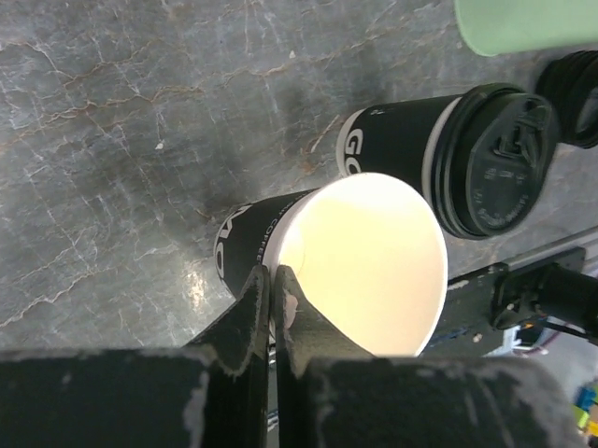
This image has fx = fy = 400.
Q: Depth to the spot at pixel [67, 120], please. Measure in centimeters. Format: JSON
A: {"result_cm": 20.5}
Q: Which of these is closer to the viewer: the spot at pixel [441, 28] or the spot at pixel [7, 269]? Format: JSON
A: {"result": "spot at pixel [7, 269]"}
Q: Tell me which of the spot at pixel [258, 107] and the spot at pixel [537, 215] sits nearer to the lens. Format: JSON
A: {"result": "spot at pixel [258, 107]"}
